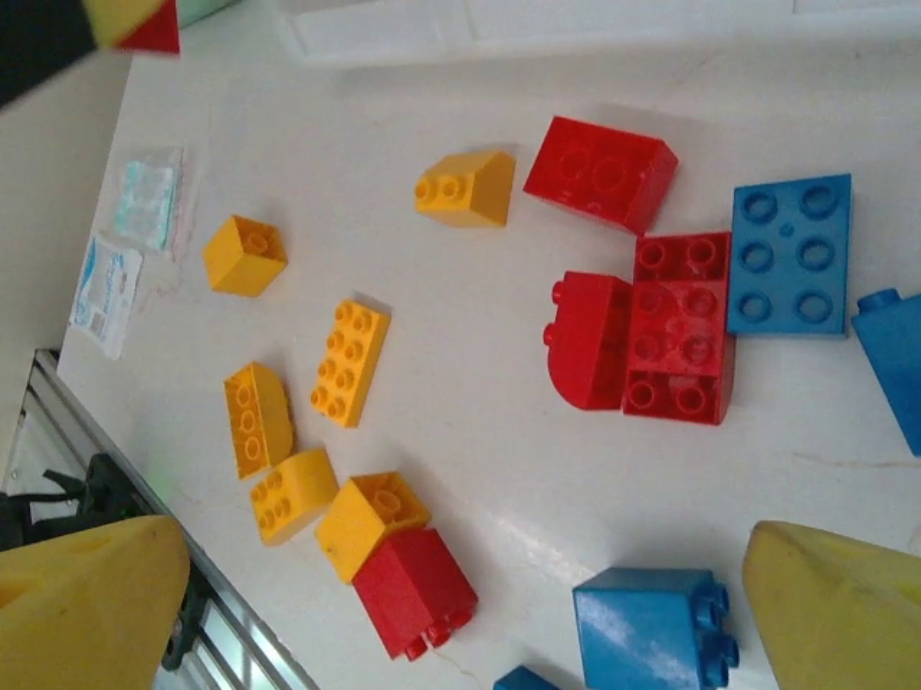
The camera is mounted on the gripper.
Question: When listing objects in order starting from the image's right edge, does the red block at (606, 173) come after or before the gripper?
Answer: before

Question: Moving the blue cube at (887, 324) the least distance sideways to touch a side border, which border, left or right, would it touch?
Answer: right

Question: If the gripper shifted slightly right, as seen from its camera, would its distance to the blue cube at (887, 324) become smaller or larger?
Answer: smaller

Question: Taking error as where the robot ended minus where it should be, in image x increasing rightward: if it should be at the red block at (606, 173) but ended at the small blue brick at (792, 226), is the error negative or positive?
Answer: positive

